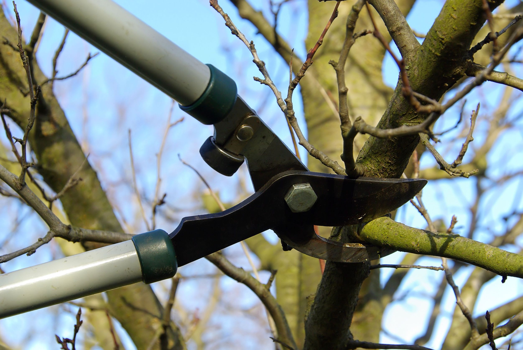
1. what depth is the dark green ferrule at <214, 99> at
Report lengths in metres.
roughly 0.391 metres
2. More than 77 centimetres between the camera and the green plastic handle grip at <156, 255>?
no
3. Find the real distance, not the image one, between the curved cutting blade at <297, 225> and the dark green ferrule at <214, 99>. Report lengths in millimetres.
roughly 120 millimetres
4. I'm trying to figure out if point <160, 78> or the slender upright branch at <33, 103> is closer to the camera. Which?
point <160, 78>
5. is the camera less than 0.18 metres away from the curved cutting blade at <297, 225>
no
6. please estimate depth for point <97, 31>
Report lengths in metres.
roughly 0.359 metres
